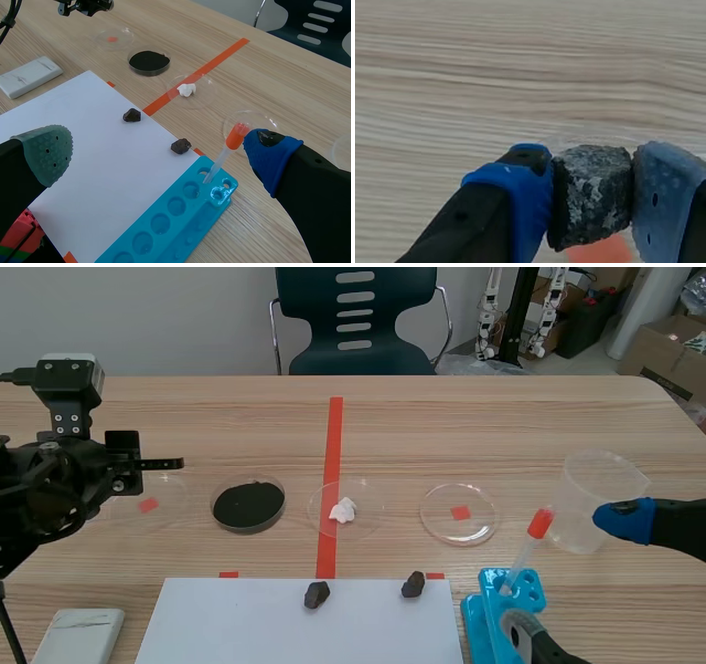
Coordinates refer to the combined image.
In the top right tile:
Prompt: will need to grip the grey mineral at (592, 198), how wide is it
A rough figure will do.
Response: To grasp the grey mineral at (592, 198), the gripper must open about 23 mm.

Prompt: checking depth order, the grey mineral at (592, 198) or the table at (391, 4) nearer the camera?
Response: The nearer to the camera, of the grey mineral at (592, 198) and the table at (391, 4), is the grey mineral.

